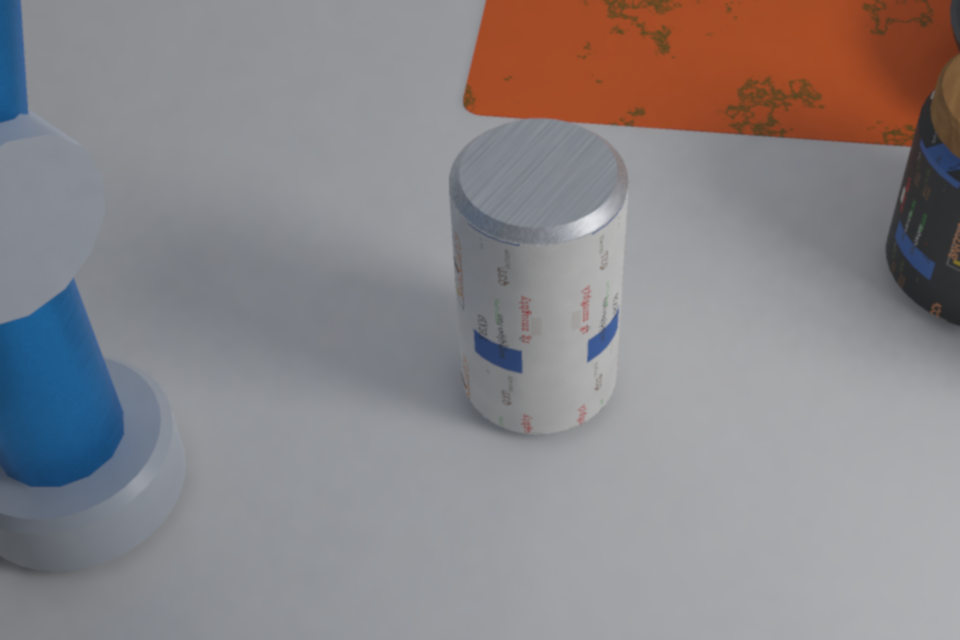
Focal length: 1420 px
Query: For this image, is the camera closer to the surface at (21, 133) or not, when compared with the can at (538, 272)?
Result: Yes
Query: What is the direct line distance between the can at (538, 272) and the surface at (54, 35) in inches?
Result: Roughly 15.5 in
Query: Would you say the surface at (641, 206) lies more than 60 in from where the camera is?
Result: No
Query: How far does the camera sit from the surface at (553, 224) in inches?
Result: Roughly 19.7 in
